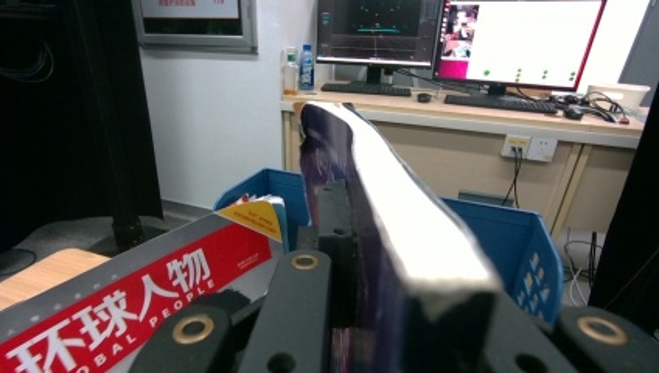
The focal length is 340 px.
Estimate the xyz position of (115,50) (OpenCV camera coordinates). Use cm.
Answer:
(-86.1, -55.1, 135.7)

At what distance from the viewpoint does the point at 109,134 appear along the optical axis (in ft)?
4.775

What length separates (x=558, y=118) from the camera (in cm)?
125.4

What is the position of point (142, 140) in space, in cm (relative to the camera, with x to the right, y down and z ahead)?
(-83.2, -20.5, 150.4)

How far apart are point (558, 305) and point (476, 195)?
1.299 metres

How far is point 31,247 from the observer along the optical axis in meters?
1.511

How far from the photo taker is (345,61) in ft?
5.716

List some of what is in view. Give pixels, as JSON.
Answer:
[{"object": "glossy magazine", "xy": [389, 209]}]

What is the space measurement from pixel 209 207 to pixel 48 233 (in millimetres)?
719

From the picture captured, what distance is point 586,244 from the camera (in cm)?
172.9

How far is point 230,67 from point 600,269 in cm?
159.1

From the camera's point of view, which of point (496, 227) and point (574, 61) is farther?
point (574, 61)

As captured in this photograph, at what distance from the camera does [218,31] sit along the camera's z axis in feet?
4.810

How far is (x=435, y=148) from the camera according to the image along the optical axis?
1.381 metres

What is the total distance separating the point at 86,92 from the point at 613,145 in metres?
2.023

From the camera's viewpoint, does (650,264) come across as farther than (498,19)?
No

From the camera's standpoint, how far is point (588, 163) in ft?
4.025

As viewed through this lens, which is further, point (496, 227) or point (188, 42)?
point (188, 42)
